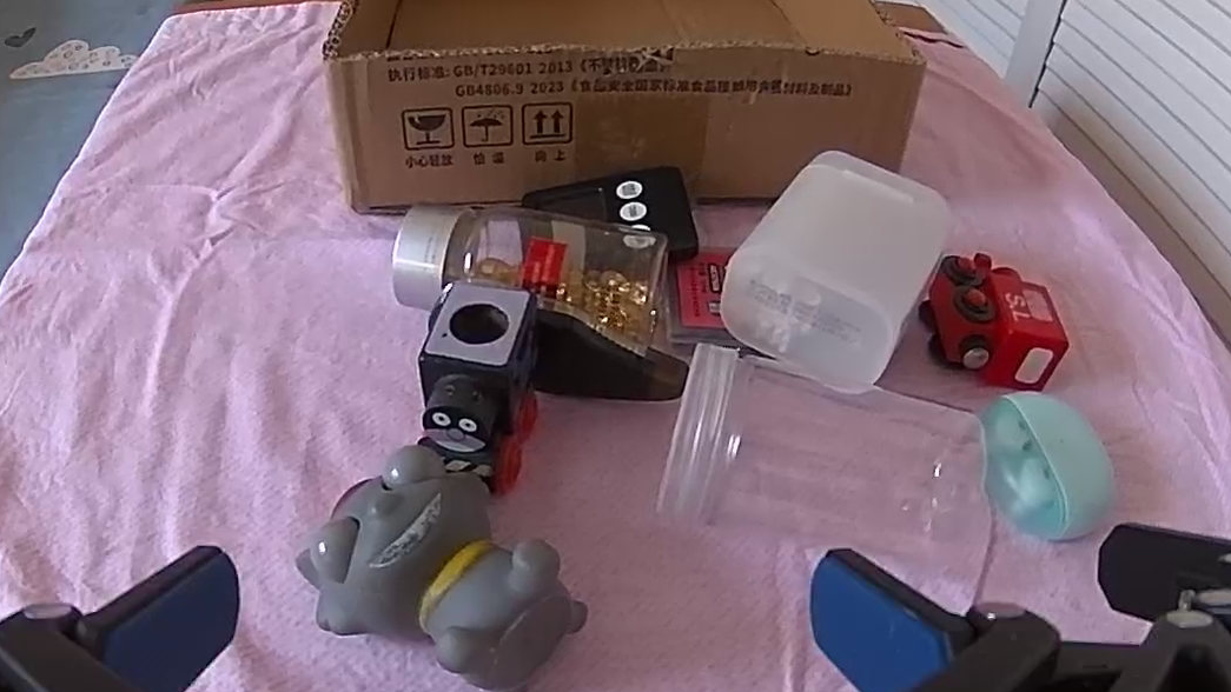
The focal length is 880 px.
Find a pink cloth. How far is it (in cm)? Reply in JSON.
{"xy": [192, 357], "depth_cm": 31.5}
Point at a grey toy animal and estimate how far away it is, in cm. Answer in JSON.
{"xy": [408, 558], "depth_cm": 21.2}
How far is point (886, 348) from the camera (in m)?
0.270
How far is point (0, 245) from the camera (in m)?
0.498
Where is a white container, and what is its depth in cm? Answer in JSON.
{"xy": [827, 283], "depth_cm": 27.1}
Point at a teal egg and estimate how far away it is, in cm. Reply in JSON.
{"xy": [1050, 468], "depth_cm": 25.2}
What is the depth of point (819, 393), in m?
0.304
